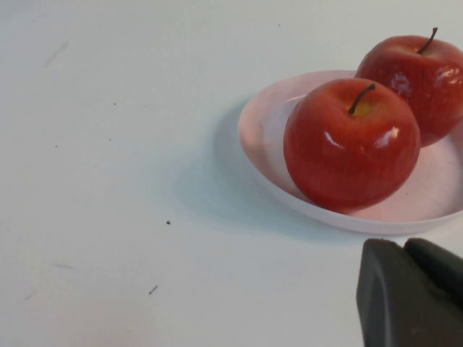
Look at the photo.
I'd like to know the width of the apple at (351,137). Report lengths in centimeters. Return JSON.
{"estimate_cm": 7.6}
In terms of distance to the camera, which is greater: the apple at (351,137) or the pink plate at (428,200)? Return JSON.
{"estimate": "pink plate"}
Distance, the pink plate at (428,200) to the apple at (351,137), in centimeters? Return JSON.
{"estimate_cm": 9.5}
